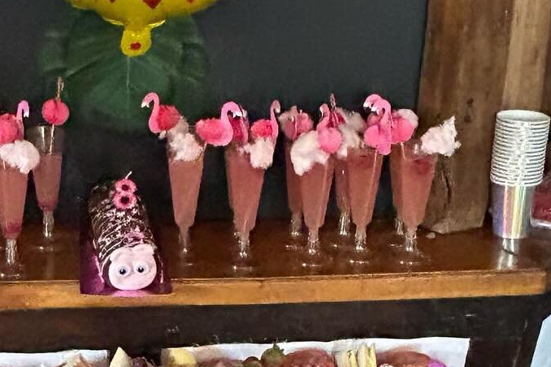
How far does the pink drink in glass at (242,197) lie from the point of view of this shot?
About 2.39 meters

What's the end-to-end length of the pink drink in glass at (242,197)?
About 0.17 meters

